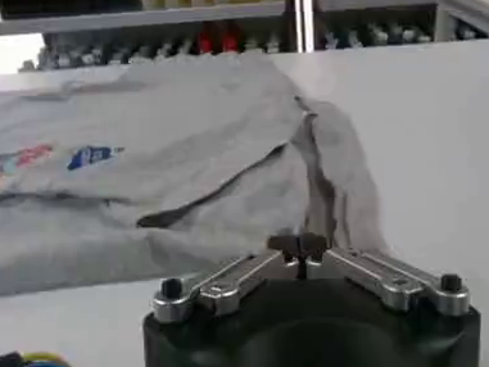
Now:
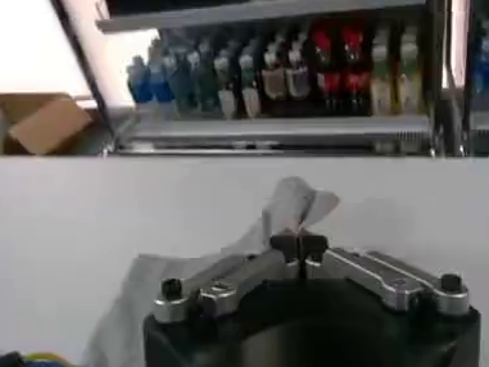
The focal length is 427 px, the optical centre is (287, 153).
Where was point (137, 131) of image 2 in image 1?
hidden
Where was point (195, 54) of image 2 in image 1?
[89, 56]
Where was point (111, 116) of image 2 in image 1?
out of view
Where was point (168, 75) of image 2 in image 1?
hidden
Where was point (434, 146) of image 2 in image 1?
hidden
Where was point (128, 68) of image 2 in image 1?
[19, 70]
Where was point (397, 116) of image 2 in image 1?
hidden
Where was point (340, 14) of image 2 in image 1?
[217, 26]
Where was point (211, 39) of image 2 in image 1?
[102, 45]
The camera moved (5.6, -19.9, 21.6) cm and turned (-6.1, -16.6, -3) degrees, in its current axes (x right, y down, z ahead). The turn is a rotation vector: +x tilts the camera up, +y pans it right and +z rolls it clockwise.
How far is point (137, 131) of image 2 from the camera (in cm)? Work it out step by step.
Same point in image 1: hidden, so can't triangulate
Estimated depth ≈ 129.9 cm
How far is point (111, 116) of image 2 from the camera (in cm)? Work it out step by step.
Same point in image 1: out of view, so can't triangulate
Estimated depth ≈ 221.4 cm
